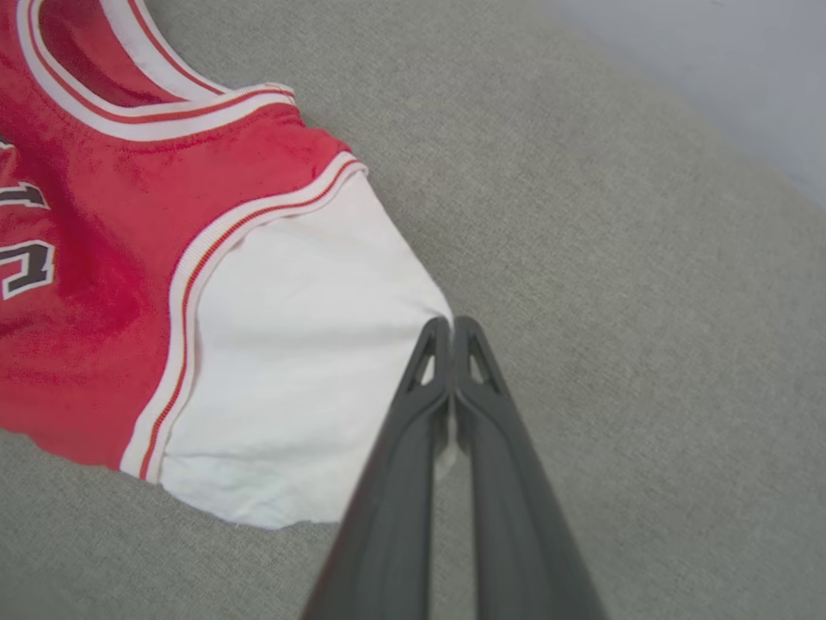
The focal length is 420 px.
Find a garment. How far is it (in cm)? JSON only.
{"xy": [140, 302], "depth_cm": 18.7}
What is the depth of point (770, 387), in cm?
24.7
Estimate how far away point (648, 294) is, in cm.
24.7
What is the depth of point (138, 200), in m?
0.192
